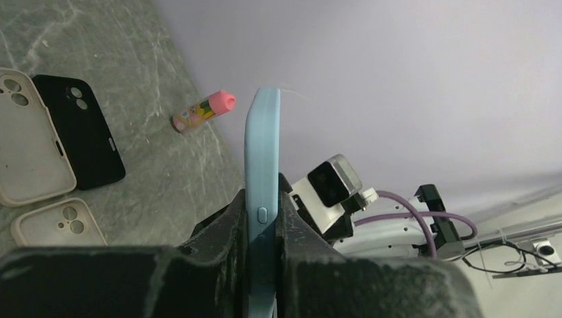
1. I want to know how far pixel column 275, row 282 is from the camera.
4.2 in
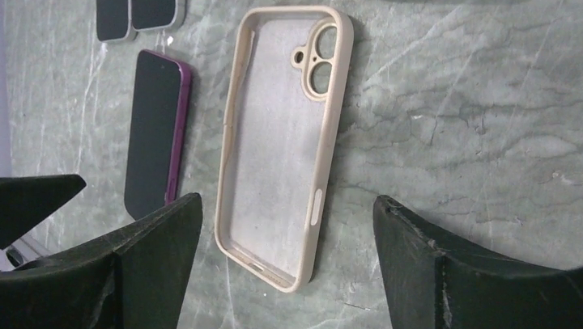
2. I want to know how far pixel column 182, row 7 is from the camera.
10.0 in
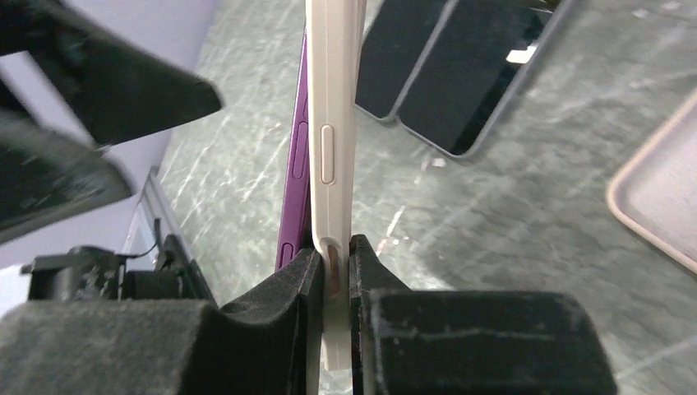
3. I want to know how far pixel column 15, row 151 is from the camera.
3.7 in
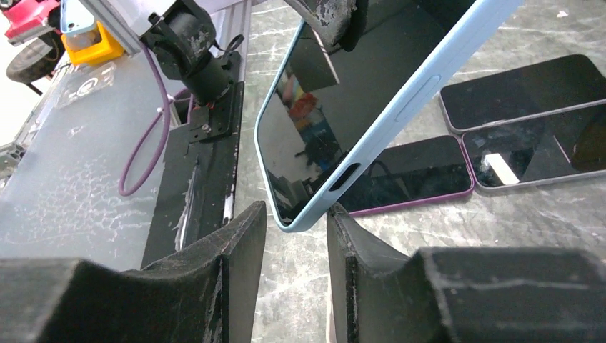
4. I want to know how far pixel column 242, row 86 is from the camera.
19.9 in
